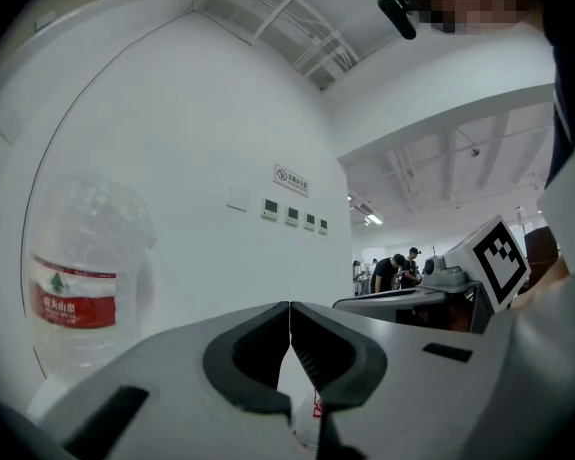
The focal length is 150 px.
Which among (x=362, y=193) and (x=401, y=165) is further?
(x=362, y=193)

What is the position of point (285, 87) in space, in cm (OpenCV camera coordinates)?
(-1.9, -119.4, 97.7)

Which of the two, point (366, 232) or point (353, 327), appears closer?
point (353, 327)

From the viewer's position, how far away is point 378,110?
3.301ft

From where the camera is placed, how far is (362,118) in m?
1.135

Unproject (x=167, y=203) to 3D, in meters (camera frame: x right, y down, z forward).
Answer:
(-0.390, -0.085, 0.412)

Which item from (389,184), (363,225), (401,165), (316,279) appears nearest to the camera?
(316,279)

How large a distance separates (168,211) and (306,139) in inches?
38.82

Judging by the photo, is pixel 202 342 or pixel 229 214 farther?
pixel 229 214

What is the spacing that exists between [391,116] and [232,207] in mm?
1412

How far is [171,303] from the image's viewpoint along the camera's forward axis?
0.374 m

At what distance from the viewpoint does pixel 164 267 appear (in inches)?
15.08

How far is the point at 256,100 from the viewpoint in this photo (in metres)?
0.737

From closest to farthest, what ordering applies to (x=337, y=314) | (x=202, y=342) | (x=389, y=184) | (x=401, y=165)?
(x=202, y=342), (x=337, y=314), (x=401, y=165), (x=389, y=184)

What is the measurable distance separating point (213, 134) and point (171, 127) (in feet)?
0.574

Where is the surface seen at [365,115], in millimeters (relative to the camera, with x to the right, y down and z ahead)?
(727, -1070, 1108)

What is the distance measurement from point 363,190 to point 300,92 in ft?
12.215

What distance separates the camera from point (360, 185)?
3951mm

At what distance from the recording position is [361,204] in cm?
439.5

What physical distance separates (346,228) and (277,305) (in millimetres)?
1147

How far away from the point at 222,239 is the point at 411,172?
4.511 metres

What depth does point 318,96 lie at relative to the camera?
4.548 feet

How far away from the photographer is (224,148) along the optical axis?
571mm
